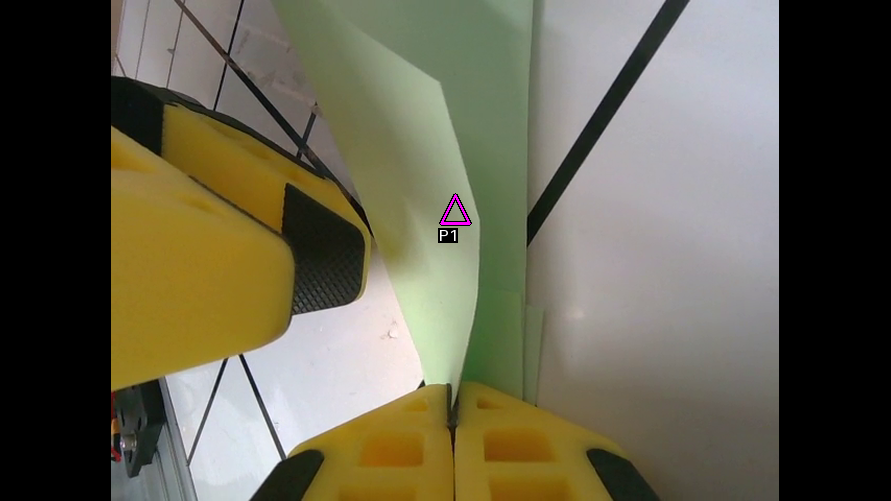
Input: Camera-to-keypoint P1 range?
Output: 9.8 centimeters.
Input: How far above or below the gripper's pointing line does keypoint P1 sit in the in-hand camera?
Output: Up 3.8 centimeters.
